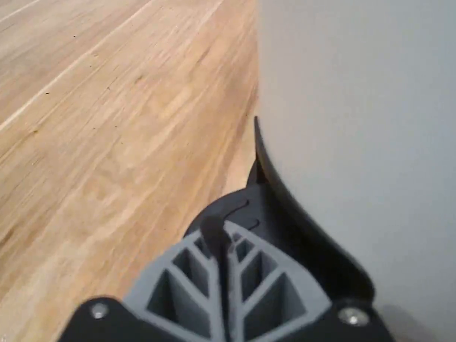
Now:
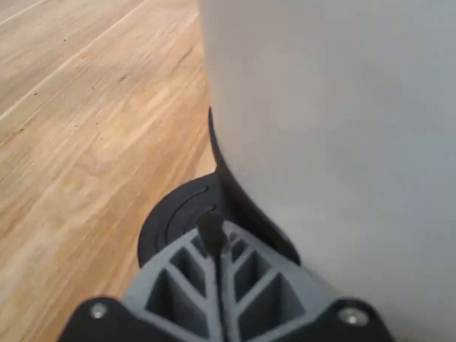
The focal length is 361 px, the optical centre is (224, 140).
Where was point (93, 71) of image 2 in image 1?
[107, 70]
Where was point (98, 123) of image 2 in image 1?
[117, 126]
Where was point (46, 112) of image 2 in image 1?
[61, 113]
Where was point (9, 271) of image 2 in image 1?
[32, 287]
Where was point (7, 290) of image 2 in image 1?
[30, 309]
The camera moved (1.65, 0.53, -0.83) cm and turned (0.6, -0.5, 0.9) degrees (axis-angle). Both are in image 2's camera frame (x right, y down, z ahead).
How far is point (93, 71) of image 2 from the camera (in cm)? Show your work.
Same point in image 1: (107, 70)
Lens distortion: small
Corrected for the turn = (107, 70) rotated by (-0.6, 0.5, -0.9) degrees = (110, 76)
Shift in x = 110 − 93 = 17 px
Pixels from centre = 110 − 224 = -114 px
Depth = (focal length × move right − pixels from centre × move ahead) ÷ shift = (361 × 1.65 − (-114) × (-0.83)) ÷ 17 = (595.65 − 94.62) ÷ 17 = 501.03 ÷ 17 = 29.5 cm
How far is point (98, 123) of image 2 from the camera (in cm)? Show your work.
Same point in image 1: (117, 126)
Lens distortion: small
Corrected for the turn = (117, 126) rotated by (-0.6, 0.5, -0.9) degrees = (120, 131)
Shift in x = 120 − 98 = 22 px
Pixels from centre = 120 − 224 = -104 px
Depth = (focal length × move right − pixels from centre × move ahead) ÷ shift = (361 × 1.65 − (-104) × (-0.83)) ÷ 22 = (595.65 − 86.32) ÷ 22 = 509.33 ÷ 22 = 23.2 cm
